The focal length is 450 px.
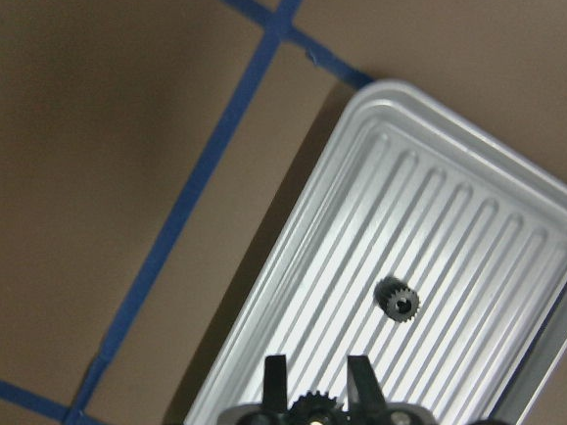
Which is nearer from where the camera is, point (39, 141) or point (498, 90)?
point (39, 141)

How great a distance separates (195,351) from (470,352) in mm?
167

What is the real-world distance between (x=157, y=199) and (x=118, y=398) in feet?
0.375

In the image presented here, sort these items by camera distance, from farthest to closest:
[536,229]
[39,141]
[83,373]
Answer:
[536,229], [83,373], [39,141]

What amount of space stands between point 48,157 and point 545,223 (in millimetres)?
281

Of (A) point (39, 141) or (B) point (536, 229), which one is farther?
(B) point (536, 229)

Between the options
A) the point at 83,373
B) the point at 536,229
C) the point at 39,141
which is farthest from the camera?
the point at 536,229

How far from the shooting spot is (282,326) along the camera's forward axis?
0.843ft

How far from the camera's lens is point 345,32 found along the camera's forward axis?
0.237m

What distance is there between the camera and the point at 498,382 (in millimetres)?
284

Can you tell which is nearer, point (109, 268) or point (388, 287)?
point (109, 268)

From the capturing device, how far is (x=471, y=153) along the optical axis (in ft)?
0.839

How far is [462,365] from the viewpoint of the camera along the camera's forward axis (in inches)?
10.96

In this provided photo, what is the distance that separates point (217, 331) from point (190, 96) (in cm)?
12.8

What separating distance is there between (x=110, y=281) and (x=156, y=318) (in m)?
0.032

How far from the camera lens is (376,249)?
0.258m

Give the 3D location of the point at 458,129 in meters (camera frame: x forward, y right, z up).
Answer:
(0.251, 0.097, 0.046)

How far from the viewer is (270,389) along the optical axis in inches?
5.26

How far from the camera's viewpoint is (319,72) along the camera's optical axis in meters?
0.238

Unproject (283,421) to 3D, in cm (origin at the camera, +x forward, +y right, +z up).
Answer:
(11.6, 0.0, -5.4)

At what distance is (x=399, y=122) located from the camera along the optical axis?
0.809 feet

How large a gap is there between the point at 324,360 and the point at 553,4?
0.240 meters

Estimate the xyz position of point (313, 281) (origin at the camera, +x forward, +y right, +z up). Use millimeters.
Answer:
(255, 17, -39)
